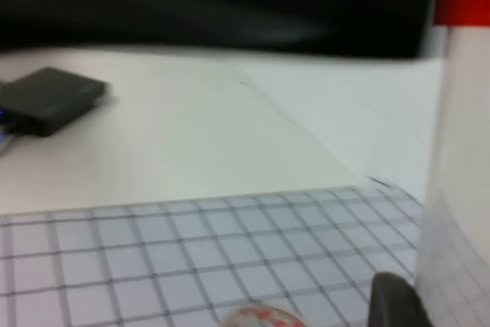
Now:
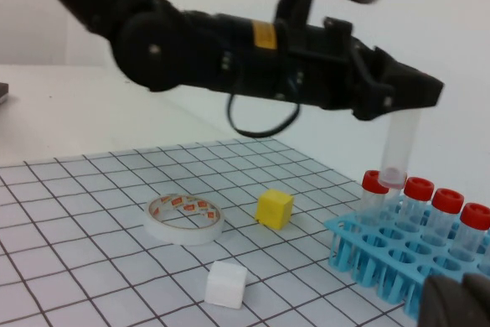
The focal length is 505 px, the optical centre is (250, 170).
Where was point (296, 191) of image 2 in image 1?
hidden
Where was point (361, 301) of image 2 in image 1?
out of view
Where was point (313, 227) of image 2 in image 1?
out of view
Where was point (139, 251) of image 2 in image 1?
out of view
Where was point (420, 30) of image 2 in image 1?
out of view
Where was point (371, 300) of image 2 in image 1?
out of view
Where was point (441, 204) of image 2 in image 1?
out of view
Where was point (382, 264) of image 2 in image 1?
out of view
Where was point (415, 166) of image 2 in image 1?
out of view
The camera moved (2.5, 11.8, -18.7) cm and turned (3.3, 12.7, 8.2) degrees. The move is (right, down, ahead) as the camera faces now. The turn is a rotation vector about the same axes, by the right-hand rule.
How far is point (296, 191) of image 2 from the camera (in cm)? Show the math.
In image 1: hidden, so can't triangulate
Depth ≈ 74.3 cm
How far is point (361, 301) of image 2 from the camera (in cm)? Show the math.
In image 1: out of view, so can't triangulate
Depth ≈ 51.3 cm
